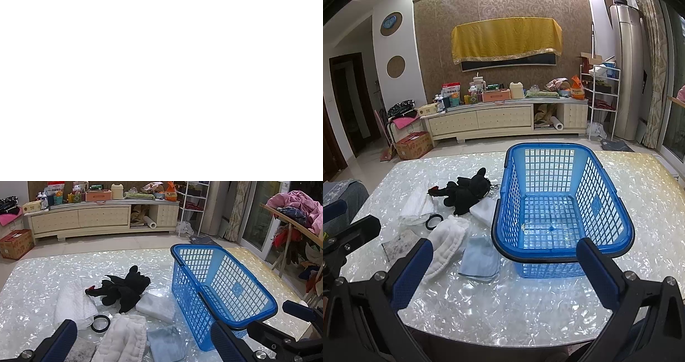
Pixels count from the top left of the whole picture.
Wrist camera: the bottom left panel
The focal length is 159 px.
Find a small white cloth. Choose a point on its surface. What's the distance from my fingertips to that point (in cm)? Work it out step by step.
Where the fingertips would meet: pixel (142, 314), depth ≈ 13.1 cm
Small white cloth: pixel (156, 306), depth ≈ 38.3 cm
Ahead = object depth - fingertip depth = 38.3 - 13.1 = 25.2 cm
Right of the fingertips ≈ 3.5 cm
Down from the fingertips ≈ 4.5 cm
Straight-line distance = √(ahead² + right² + down²) = √(25.2² + 3.5² + 4.5²) = 25.8 cm
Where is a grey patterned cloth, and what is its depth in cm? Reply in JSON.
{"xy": [78, 360], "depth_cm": 26.5}
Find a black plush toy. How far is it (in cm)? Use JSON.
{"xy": [124, 288], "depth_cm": 39.2}
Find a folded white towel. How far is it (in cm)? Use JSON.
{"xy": [71, 305], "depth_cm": 34.1}
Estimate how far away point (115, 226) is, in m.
1.704
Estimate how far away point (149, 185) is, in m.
1.652
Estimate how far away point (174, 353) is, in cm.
29.5
